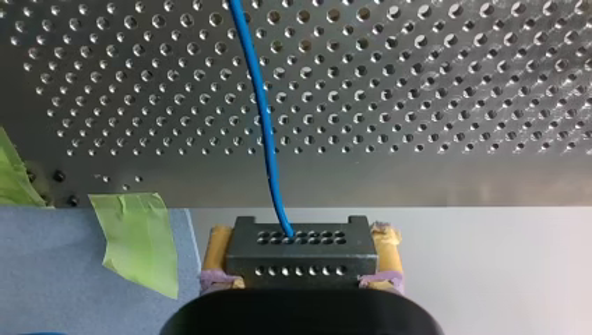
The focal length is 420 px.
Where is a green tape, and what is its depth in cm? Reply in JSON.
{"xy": [140, 253], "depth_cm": 42.5}
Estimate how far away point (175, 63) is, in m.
0.308
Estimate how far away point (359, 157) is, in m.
0.356
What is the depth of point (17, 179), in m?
0.387
